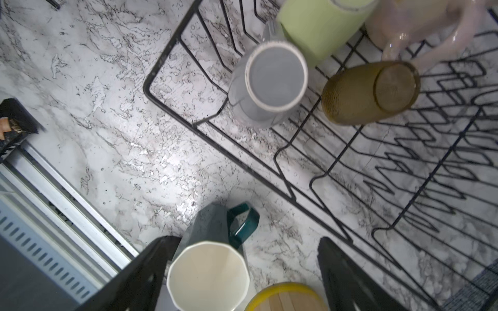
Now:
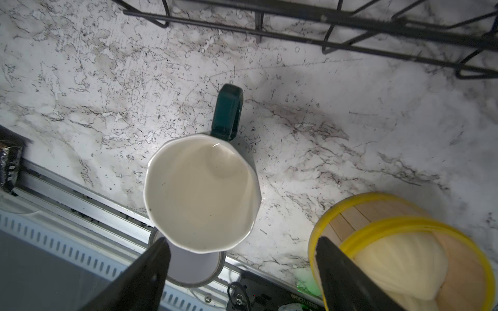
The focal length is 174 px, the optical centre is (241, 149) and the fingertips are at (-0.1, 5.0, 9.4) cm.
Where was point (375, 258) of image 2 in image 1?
out of view
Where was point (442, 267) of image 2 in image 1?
out of view
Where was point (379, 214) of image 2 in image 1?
[303, 307]
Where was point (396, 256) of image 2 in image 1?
out of view
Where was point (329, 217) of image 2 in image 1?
[269, 293]
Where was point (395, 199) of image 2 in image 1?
[314, 297]
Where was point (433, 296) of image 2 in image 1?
out of view
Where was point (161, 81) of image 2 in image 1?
[194, 145]
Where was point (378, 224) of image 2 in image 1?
out of view
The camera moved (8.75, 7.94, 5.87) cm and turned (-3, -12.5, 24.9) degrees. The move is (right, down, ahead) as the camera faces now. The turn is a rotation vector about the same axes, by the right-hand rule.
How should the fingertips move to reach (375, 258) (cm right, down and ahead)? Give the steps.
Same point in image 1: out of view, so can't triangulate
Depth by eye ≈ 16.8 cm
Right of the camera ≈ 12.9 cm
Down from the camera ≈ 9.9 cm
Offset = (right, down, depth) - fingertips = (12.9, 9.9, 16.8) - (-0.1, 5.0, 9.4) = (13.0, 4.9, 7.4) cm
Between the fingers? no
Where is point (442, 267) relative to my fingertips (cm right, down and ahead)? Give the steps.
Same point in image 1: out of view, so can't triangulate
Depth by eye ≈ 15.6 cm
Right of the camera ≈ 18.0 cm
Down from the camera ≈ 9.9 cm
Offset = (right, down, depth) - fingertips = (18.0, 9.9, 15.6) - (-0.1, 5.0, 9.4) = (18.1, 4.9, 6.2) cm
Between the fingers? no
